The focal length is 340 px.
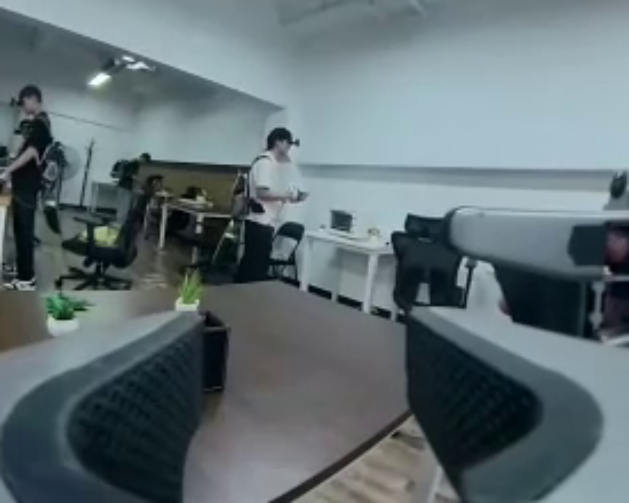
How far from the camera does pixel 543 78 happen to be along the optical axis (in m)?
2.286

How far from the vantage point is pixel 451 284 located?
2474 millimetres

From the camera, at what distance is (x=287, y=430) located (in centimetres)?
54.9

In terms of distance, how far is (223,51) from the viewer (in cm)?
305.7

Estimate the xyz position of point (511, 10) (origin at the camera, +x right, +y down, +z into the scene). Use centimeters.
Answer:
(180.6, -200.0, 228.0)

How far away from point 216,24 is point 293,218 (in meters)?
2.412

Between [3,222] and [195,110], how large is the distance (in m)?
3.885

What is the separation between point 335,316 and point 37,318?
80.5 cm

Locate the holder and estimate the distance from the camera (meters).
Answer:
[216, 350], 0.595 meters

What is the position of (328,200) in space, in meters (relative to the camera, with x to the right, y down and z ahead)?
(0.157, -0.570, 3.865)

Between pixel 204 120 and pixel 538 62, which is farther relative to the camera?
pixel 204 120

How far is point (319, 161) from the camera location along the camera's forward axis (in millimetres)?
3775

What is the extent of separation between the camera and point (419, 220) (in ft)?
7.528

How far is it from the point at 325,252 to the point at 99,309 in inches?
128.10

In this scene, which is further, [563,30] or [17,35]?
[17,35]

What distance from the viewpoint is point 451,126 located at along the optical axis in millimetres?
2841

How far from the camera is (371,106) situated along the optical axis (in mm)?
3291

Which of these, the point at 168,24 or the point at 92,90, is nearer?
the point at 168,24
